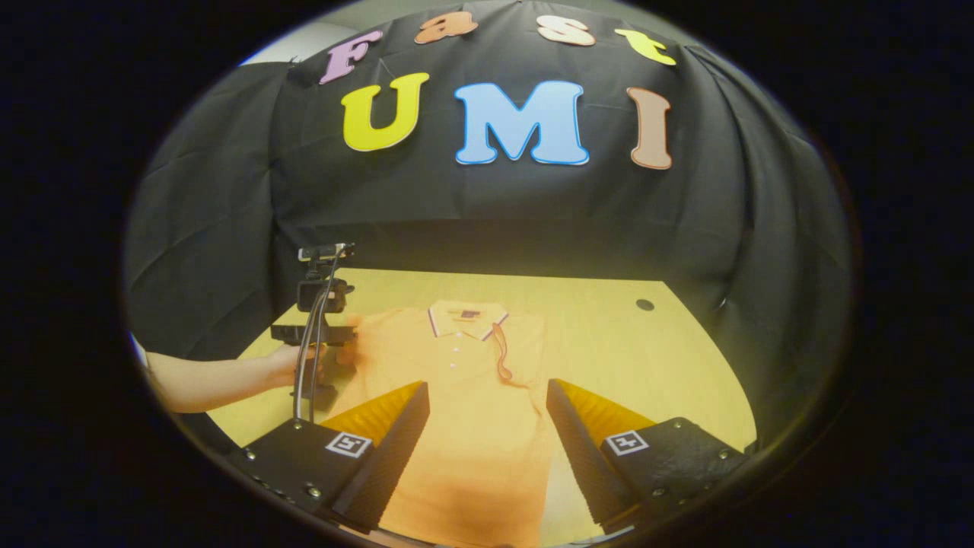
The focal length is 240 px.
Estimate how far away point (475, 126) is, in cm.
52.6
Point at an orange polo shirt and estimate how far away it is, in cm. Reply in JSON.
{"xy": [478, 438], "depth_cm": 27.2}
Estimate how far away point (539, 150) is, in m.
0.539
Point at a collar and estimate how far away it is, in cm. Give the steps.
Location: (458, 317)
Endpoints: (429, 318), (502, 322)
Apparent size = sqrt((502 - 429)^2 + (322 - 318)^2) = 73 px
True size ≈ 15.8 cm
Distance from the camera = focal length * true size / apparent size = 240 * 15.8 / 73 = 51.9 cm
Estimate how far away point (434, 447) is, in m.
0.253
